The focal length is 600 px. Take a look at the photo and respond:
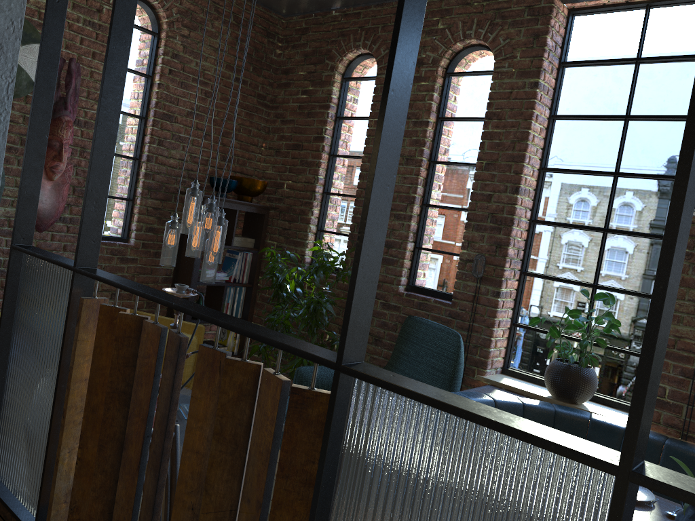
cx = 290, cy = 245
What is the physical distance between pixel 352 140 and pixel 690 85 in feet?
7.39

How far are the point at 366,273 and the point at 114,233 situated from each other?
395 centimetres

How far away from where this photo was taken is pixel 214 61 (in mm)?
4736

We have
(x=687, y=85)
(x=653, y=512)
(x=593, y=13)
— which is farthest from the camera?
(x=593, y=13)

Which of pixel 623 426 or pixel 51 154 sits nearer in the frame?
pixel 623 426

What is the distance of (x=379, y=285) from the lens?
14.2ft

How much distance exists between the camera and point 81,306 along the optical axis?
4.04ft

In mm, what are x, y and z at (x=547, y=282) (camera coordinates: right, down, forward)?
(1641, 240, 3824)

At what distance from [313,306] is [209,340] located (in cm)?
129

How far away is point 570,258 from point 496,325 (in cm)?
62

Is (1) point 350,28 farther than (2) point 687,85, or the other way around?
(1) point 350,28

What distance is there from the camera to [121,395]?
45.3 inches

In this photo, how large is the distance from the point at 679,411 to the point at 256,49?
392cm

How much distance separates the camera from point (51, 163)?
12.5 ft

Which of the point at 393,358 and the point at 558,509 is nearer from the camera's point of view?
the point at 558,509

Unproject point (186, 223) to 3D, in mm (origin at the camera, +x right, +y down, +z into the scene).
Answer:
(-500, -103, 2865)

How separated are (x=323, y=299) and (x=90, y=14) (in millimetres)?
2453

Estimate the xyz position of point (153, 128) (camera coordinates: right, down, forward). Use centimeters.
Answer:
(-102, -86, 443)

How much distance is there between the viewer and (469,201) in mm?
4067

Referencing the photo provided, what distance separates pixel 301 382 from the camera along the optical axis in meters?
3.79

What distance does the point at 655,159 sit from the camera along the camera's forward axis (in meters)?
3.47

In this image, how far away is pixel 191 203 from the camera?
2.86m

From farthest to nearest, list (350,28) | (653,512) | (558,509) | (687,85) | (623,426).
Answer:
(350,28), (687,85), (623,426), (653,512), (558,509)
